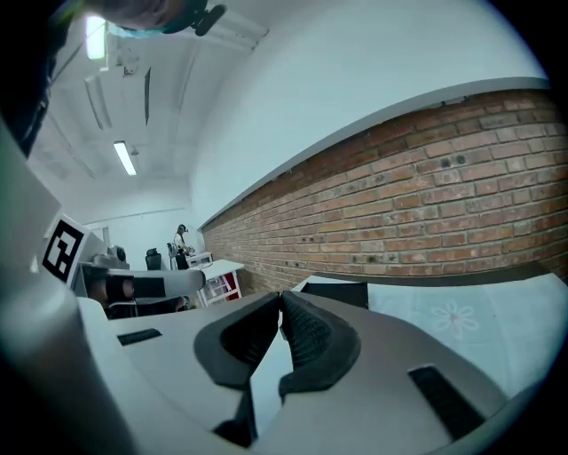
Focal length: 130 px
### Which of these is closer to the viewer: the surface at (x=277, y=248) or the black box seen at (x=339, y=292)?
the black box seen at (x=339, y=292)

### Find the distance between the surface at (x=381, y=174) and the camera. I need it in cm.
47.8 centimetres

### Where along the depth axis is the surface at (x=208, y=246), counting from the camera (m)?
3.018 metres

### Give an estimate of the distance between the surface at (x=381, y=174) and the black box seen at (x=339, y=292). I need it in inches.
20.0 inches

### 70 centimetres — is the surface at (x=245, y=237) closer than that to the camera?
no

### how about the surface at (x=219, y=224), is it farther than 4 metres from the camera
no

